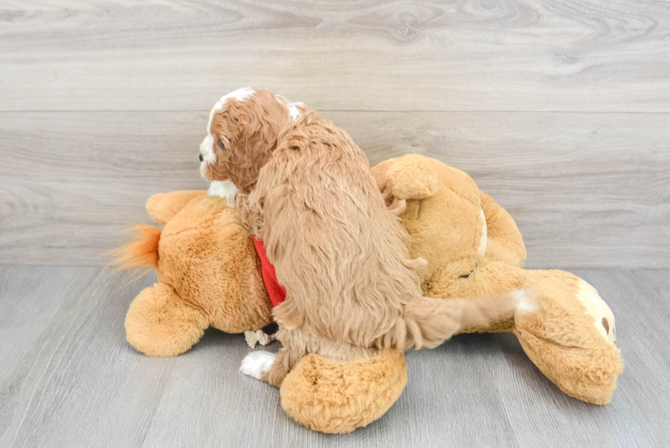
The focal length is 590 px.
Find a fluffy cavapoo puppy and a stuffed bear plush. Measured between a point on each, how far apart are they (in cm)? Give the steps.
Fluffy cavapoo puppy: pixel (323, 236), depth ≈ 58.8 cm
Stuffed bear plush: pixel (452, 271), depth ≈ 69.3 cm
Gap across the image ≈ 15.6 cm
Depth gap = 69.3 − 58.8 = 10.5 cm
Total distance = √(gap across the image² + depth gap²) = √(15.6² + 10.5²) = 18.8 cm
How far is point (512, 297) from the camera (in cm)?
68.3
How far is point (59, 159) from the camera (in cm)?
86.0
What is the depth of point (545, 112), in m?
0.81
